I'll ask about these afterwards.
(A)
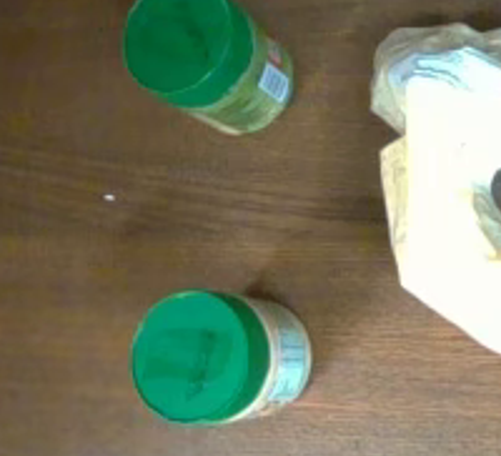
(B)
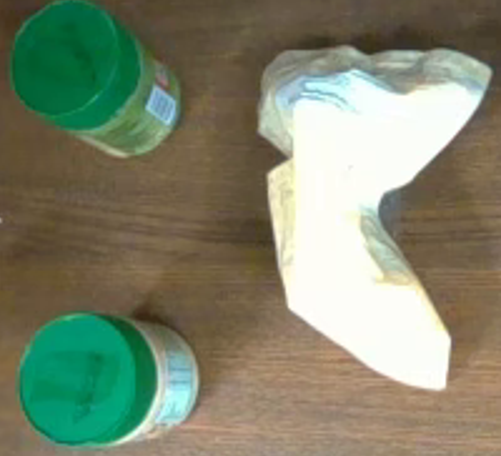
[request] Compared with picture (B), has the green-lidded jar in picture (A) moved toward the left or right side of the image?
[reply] right
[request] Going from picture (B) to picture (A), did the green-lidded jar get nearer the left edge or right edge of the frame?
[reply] right edge
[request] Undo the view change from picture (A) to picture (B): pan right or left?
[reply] left
